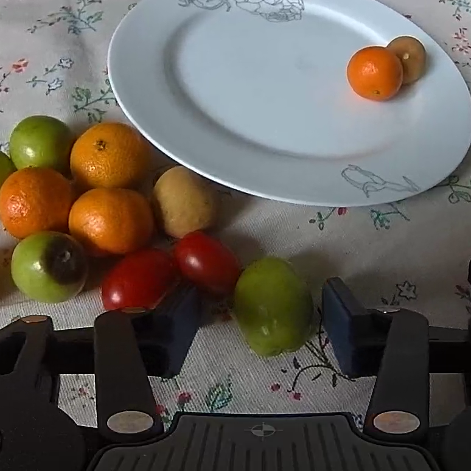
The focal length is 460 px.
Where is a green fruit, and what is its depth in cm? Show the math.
Location: (271, 297)
Edge pixels: (254, 262), (292, 351)
Size in pixels = √((292 − 254)² + (351 − 262)²) = 97 px
Actual size ≈ 3.4 cm
Distance = focal length × actual size ÷ size in pixels = 460 × 3.4 ÷ 97 = 16.1 cm
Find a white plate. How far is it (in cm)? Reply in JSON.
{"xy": [227, 66], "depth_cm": 24.7}
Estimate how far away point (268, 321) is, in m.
0.147
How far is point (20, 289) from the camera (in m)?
0.146
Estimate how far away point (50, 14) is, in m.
0.271
